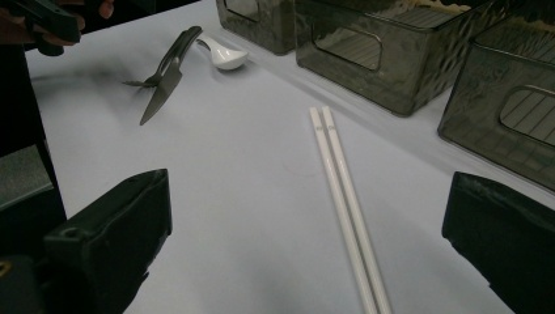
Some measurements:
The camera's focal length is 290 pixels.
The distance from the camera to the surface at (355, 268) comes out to 15.9cm.
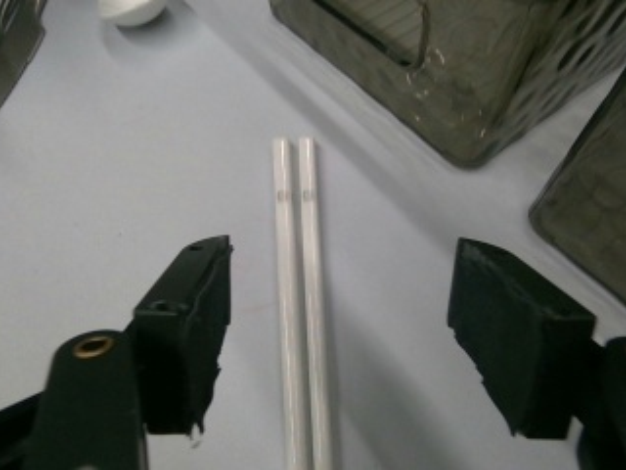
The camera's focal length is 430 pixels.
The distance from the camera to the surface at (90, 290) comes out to 16.6cm.
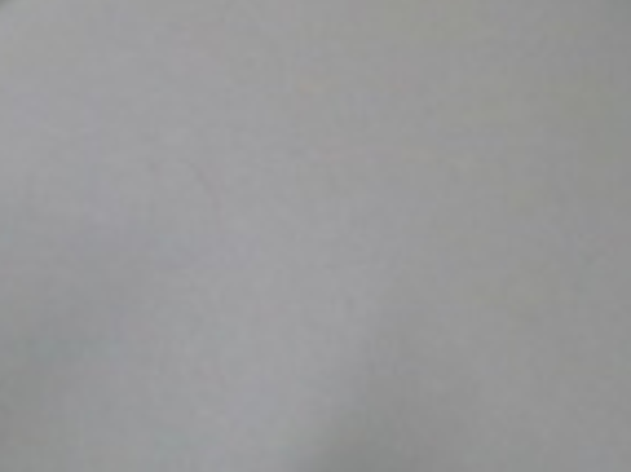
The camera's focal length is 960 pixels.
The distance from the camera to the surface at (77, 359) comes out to 16.8cm.
